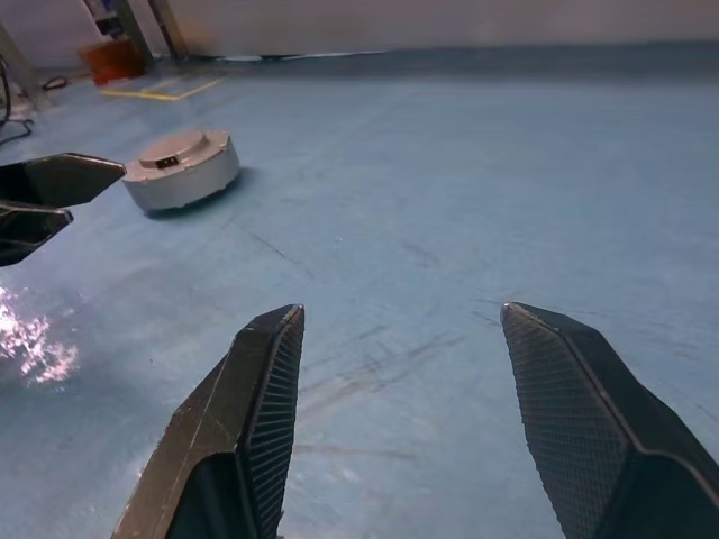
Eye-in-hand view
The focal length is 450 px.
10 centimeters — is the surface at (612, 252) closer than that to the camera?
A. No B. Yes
A.
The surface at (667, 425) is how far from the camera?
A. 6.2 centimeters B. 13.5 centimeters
A.
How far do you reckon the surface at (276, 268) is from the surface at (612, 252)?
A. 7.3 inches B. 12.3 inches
A.
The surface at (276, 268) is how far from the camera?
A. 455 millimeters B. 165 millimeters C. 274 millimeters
C.
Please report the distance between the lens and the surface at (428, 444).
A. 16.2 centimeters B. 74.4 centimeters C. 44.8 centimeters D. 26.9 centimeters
A.
